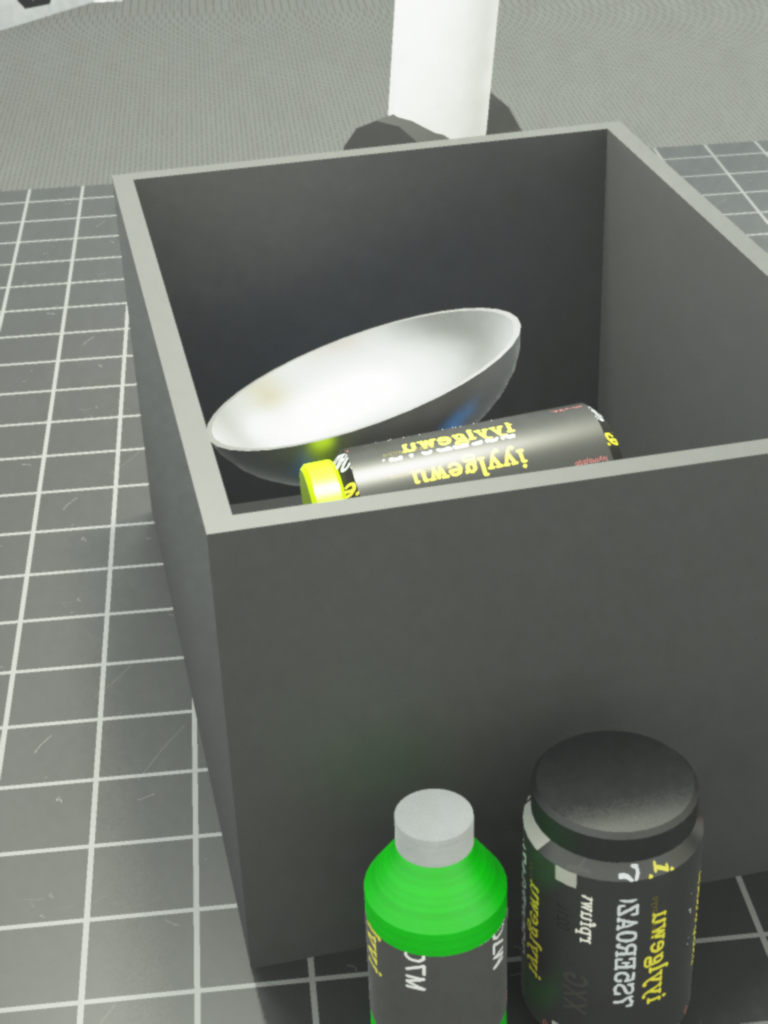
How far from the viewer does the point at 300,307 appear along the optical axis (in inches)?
39.93

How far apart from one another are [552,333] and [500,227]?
0.266 ft

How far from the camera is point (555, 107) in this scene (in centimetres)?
406.8

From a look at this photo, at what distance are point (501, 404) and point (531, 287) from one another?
0.261 feet

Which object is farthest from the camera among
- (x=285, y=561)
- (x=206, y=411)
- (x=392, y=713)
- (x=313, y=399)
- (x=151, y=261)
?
(x=206, y=411)

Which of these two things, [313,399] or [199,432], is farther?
[313,399]

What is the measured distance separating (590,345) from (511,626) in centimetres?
43.0

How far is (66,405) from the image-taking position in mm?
1203

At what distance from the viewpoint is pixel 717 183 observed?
153.8cm

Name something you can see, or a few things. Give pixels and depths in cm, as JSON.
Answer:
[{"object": "jar", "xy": [610, 881], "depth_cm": 63.8}, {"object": "bottle", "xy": [436, 919], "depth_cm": 64.2}]

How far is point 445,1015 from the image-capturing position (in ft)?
2.177

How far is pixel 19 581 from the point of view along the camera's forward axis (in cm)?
100.8

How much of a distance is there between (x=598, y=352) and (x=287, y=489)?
0.701 feet

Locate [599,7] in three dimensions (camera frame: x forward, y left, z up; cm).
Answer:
(483.1, -60.9, 142.6)

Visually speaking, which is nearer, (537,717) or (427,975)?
(427,975)

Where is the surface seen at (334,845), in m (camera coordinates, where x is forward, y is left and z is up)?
(0.712, 0.021, -0.139)

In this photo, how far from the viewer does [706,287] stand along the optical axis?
0.886 metres

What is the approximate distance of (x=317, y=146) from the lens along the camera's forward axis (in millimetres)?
3883
